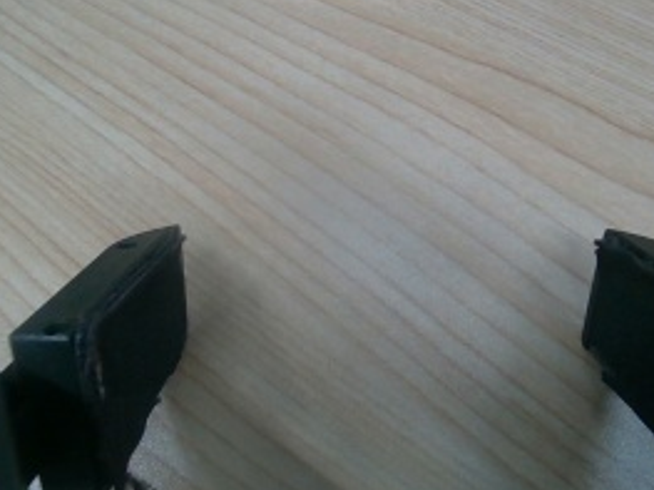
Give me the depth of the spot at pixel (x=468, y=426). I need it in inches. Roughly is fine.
5 in.
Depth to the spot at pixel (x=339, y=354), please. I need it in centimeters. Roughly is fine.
12 cm.
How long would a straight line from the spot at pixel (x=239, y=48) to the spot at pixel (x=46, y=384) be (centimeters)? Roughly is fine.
13 cm.
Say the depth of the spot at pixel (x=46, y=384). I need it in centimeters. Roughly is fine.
7 cm.
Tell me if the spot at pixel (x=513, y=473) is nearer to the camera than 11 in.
Yes.
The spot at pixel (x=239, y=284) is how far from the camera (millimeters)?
130 mm.
